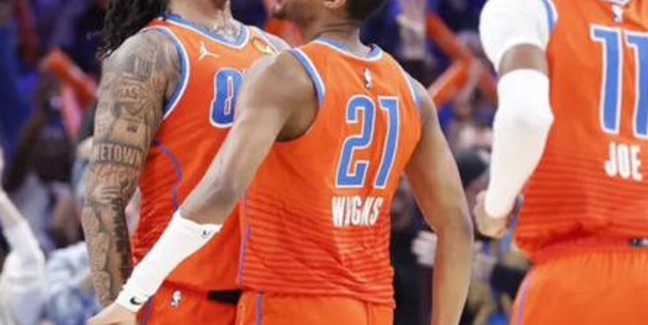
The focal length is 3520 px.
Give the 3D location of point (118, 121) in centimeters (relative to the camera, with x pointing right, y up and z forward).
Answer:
(-52, 10, 892)

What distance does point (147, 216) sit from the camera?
30.1ft

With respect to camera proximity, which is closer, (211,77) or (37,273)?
(211,77)

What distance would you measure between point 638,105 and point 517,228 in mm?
479

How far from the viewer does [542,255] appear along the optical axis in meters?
9.11

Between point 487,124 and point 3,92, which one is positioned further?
point 3,92

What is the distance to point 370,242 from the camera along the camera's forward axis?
8.98 m

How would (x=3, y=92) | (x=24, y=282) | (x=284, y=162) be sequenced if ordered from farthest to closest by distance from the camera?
(x=3, y=92) → (x=24, y=282) → (x=284, y=162)

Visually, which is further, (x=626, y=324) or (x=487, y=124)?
(x=487, y=124)

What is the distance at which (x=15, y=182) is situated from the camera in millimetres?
19730

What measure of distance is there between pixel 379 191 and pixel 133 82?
686 millimetres

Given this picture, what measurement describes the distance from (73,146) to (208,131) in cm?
1013

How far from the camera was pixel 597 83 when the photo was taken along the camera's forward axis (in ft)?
29.5

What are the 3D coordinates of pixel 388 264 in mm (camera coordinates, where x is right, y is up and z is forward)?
(167, -266, 9164)

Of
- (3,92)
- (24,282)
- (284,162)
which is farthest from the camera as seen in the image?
(3,92)

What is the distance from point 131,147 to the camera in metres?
8.93

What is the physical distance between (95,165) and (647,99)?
143 centimetres

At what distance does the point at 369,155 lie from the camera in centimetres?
881

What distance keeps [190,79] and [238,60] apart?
0.90 feet

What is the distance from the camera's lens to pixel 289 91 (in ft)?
27.9

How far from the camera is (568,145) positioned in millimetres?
8976

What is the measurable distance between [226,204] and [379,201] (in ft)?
2.59

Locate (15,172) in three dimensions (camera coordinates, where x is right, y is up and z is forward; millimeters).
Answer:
(-1734, -57, 19777)
